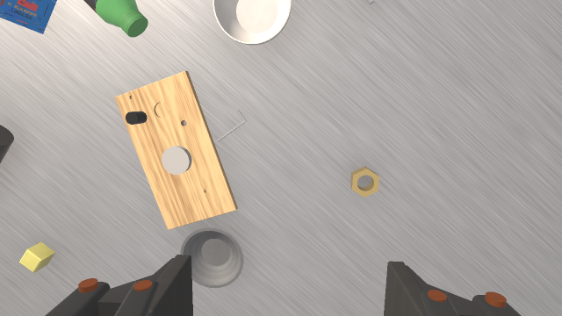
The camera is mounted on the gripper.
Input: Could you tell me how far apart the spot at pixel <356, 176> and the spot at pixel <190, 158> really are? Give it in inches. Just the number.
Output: 8.4
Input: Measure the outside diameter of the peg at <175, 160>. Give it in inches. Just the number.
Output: 1.5
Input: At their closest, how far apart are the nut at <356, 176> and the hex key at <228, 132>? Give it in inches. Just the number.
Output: 5.9
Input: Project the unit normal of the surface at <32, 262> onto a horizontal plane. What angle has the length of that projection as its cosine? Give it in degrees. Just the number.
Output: 89
